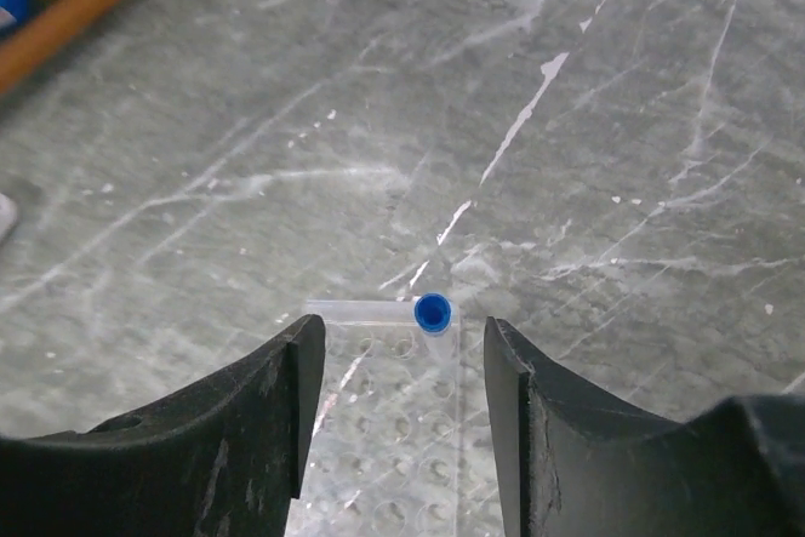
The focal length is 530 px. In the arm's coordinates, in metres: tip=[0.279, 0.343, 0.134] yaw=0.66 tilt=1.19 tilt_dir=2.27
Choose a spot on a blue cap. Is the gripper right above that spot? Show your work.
Blue cap: at (434, 304)
Going straight down, the gripper lands at: (436, 379)
Offset right in the picture ≈ 0.006 m
Offset up in the picture ≈ 0.017 m
Picture right, in the arm's axes = (cos(yaw), sin(yaw)) = (cos(0.66), sin(0.66)) = (0.790, 0.613)
Picture up, in the arm's axes = (-sin(yaw), cos(yaw)) = (-0.613, 0.790)
Move = offset right * picture right + offset up * picture up = 0.006 * (0.790, 0.613) + 0.017 * (-0.613, 0.790) = (-0.006, 0.017) m
Goal = tip + move = (0.279, 0.343) + (-0.006, 0.017) = (0.273, 0.360) m
Length of the move = sqrt((-0.006)^2 + 0.017^2) = 0.018 m
Lined up (within 0.02 m)? 0.018 < 0.02, so yes
